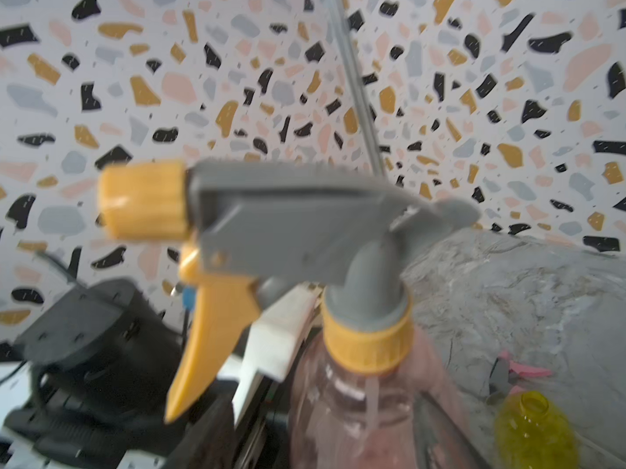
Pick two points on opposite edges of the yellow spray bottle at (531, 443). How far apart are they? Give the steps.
Physical size ≈ 9.0 cm
Opposite edges: (499, 453), (573, 432)
Apparent size = √((573 − 499)² + (453 − 432)²) = 77 px
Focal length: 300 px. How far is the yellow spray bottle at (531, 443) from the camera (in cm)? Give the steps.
Distance from the camera = focal length × physical size / apparent size = 300 × 9.0 / 77 = 35.1 cm
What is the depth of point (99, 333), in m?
0.161
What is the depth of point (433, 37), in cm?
60.8
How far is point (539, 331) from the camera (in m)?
0.514
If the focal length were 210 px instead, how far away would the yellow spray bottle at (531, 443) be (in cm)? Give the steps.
Distance from the camera = focal length × physical size / apparent size = 210 × 9.0 / 77 = 24.5 cm
